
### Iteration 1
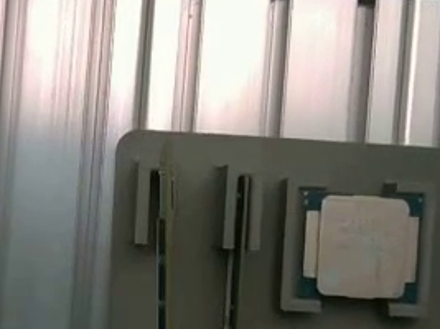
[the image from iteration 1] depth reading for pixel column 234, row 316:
272 mm

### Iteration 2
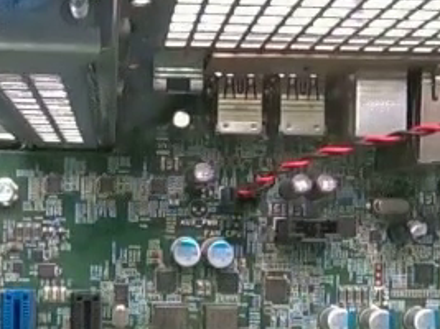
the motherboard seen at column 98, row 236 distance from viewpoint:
194 mm
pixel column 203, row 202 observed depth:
200 mm
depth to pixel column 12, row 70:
100 mm
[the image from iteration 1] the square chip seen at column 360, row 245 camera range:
285 mm

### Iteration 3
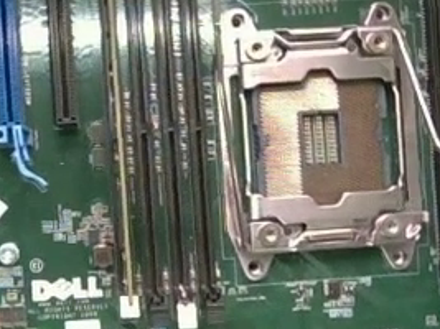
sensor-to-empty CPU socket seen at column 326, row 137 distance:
257 mm
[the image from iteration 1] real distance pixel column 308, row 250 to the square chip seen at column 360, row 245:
22 mm
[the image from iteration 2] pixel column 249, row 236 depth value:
201 mm
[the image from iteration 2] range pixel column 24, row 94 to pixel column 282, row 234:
102 mm
